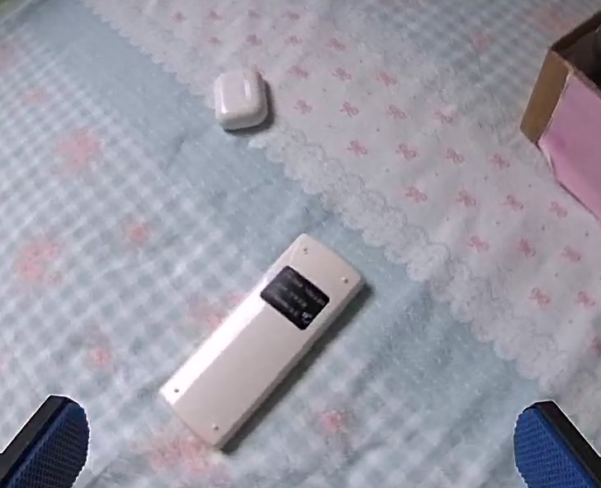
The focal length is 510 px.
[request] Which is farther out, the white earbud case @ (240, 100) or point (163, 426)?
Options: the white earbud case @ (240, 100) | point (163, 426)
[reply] the white earbud case @ (240, 100)
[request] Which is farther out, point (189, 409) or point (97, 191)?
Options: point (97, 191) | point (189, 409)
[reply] point (97, 191)
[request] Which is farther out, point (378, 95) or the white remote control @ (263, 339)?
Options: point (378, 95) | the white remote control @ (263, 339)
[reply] point (378, 95)
